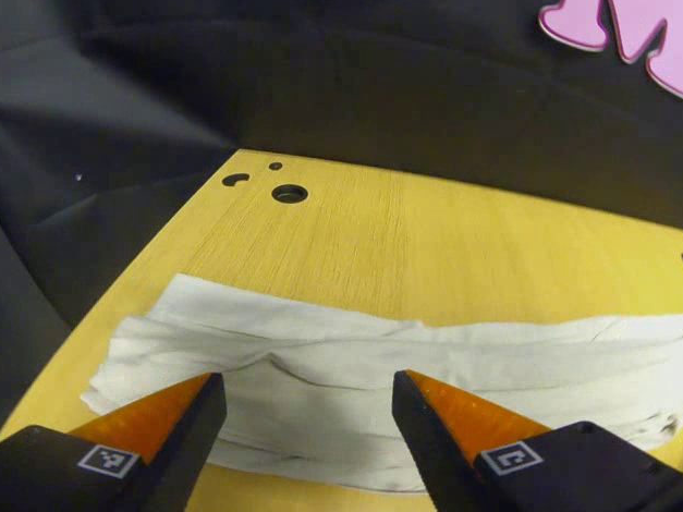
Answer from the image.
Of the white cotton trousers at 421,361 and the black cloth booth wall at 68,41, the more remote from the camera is the black cloth booth wall.
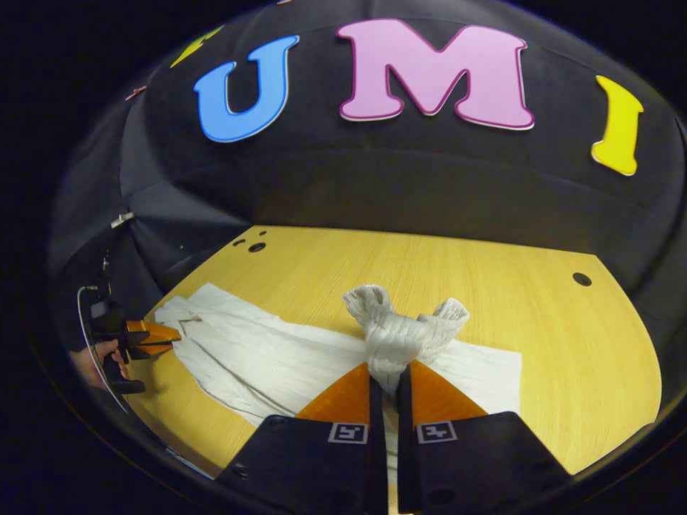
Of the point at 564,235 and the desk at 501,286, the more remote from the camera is the point at 564,235.
